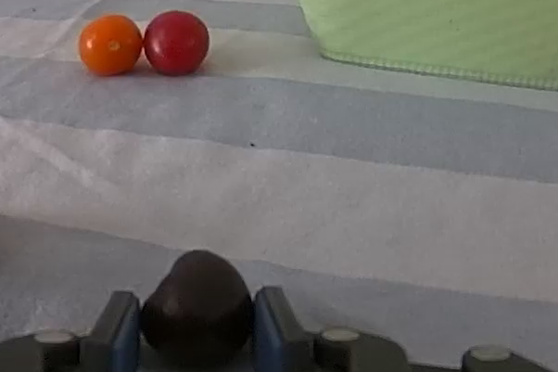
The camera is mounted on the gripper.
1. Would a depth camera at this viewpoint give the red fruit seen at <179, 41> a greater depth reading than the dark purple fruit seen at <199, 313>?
yes
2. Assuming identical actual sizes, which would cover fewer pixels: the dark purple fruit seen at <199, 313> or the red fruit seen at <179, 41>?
the red fruit
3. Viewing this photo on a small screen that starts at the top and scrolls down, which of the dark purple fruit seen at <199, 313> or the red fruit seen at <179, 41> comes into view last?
the dark purple fruit
